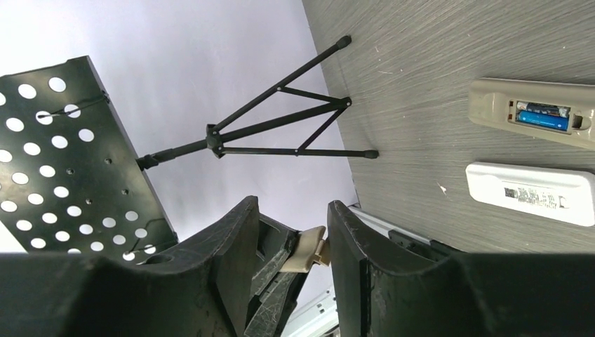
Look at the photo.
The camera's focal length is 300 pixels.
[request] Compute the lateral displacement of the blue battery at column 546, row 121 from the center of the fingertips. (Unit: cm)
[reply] Right 22.0 cm
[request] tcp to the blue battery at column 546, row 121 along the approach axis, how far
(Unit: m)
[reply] 0.120 m
